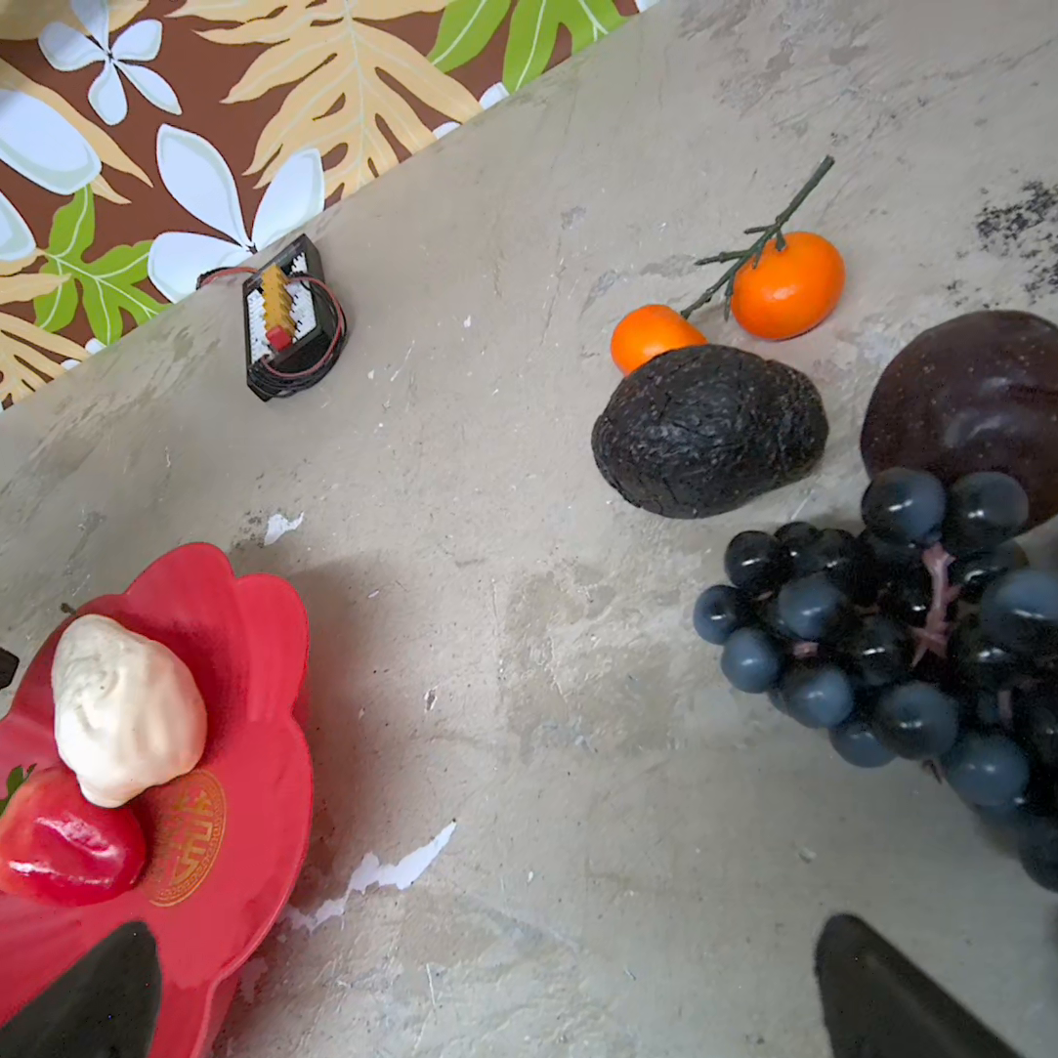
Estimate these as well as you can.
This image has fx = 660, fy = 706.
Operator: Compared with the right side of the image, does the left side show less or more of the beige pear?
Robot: more
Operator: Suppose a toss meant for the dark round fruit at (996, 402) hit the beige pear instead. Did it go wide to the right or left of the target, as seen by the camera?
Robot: left
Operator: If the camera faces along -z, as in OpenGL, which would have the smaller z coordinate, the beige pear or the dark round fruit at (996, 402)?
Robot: the beige pear
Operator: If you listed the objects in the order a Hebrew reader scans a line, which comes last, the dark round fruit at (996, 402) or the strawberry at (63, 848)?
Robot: the strawberry
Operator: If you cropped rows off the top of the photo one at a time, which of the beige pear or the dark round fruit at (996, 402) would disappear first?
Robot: the dark round fruit
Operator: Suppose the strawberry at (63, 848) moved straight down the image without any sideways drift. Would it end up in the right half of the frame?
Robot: no
